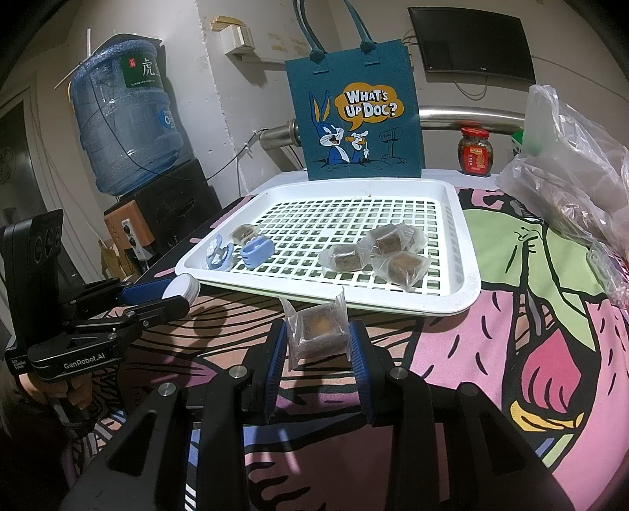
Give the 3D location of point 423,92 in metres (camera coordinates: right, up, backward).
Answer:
(0.665, 1.062, -1.113)

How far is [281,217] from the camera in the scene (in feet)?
1.181

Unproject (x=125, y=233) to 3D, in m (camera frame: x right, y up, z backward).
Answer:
(-0.438, 0.069, -0.426)

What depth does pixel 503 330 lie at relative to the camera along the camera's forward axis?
141 millimetres

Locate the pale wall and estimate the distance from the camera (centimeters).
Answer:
(244, 130), 54.9 centimeters

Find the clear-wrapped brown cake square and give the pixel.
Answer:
[316,329]

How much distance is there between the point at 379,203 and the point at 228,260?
0.221 meters

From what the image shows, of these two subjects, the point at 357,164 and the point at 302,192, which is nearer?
the point at 302,192

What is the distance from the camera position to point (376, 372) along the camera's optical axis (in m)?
0.077

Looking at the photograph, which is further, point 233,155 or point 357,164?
point 233,155

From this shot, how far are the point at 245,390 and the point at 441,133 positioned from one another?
5.262ft

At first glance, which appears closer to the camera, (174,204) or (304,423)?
(304,423)

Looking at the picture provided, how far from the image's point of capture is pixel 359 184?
35.7 cm

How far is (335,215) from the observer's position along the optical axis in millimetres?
328

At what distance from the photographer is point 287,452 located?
11.3 centimetres

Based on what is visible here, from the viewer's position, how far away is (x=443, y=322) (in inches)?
6.58

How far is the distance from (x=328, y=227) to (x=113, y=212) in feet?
1.731

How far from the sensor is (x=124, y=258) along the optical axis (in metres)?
0.759

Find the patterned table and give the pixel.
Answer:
(511, 353)

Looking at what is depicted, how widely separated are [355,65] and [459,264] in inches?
17.15
